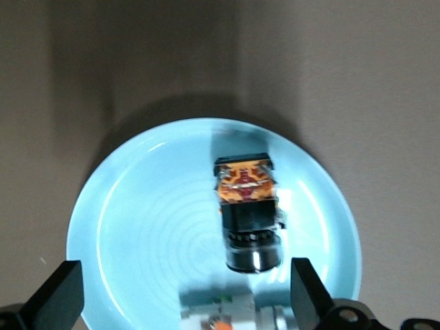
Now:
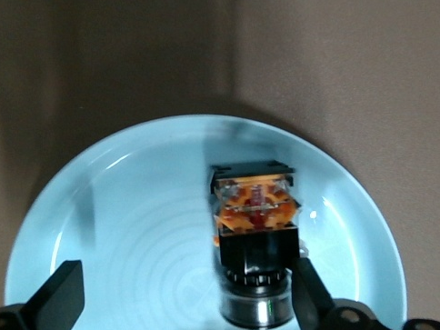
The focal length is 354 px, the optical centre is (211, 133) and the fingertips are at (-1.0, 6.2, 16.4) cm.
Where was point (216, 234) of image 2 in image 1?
[219, 206]
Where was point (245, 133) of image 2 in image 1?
[239, 132]
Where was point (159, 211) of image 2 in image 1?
[177, 190]
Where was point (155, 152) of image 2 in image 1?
[174, 145]
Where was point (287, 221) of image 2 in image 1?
[267, 194]
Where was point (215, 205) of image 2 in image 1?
[214, 183]
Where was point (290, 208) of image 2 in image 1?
[269, 185]
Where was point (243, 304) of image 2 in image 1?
[240, 254]
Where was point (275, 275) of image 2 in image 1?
[261, 234]
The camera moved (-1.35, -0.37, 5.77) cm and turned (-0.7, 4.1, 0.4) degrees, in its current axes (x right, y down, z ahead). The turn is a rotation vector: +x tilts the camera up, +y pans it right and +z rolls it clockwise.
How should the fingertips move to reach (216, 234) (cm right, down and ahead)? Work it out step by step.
Match in image 1: (219, 206)
Lens distortion: small
Corrected for the turn = (219, 206) rotated by (0.7, -4.1, -0.4) degrees = (194, 202)
Shift in y = 202 - 234 = -32 px
Pixels from centre = 202 - 133 = 69 px
Depth = (focal length × move down - pixels from centre × move ahead) / shift = (354 × (-0.37) - 69 × 5.77) / (-32) = (-130.98 - 398.13) / (-32) = -529.11 / (-32) = 16.5 cm
Right of the camera = (x - centre x) × depth / focal length = (216 - 211) × 16.5 / 354 = 0.2 cm
Down from the camera = (y - centre y) × depth / focal length = (234 - 133) × 16.5 / 354 = 4.7 cm
Offset = (right, down, depth) - fingertips = (0.2, 4.7, 16.5) - (-1.0, 6.2, 16.4) = (1.2, -1.5, 0.1) cm
Between the fingers? maybe
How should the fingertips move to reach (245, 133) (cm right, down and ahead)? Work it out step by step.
Match in image 1: (239, 132)
Lens distortion: small
Corrected for the turn = (239, 132) rotated by (0.7, -4.1, -0.4) degrees = (214, 128)
Shift in x = 214 - 245 = -31 px
Pixels from centre = 214 - 211 = 3 px
Depth = (focal length × move right - pixels from centre × move ahead) / shift = (354 × (-1.35) - 3 × 5.77) / (-31) = (-477.9 - 17.31) / (-31) = -495.21 / (-31) = 16.0 cm
Right of the camera = (x - centre x) × depth / focal length = (245 - 211) × 16.0 / 354 = 1.5 cm
Down from the camera = (y - centre y) × depth / focal length = (133 - 133) × 16.0 / 354 = 0.0 cm
Offset = (right, down, depth) - fingertips = (1.5, 0.0, 16.0) - (-1.0, 6.2, 16.4) = (2.5, -6.2, -0.4) cm
Between the fingers? no
